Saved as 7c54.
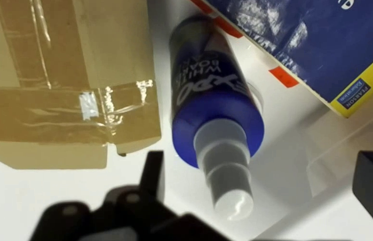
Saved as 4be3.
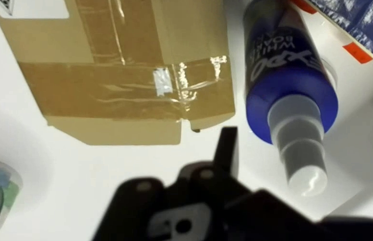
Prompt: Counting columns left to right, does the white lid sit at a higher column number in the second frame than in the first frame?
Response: Yes

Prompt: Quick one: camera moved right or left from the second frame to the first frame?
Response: Right

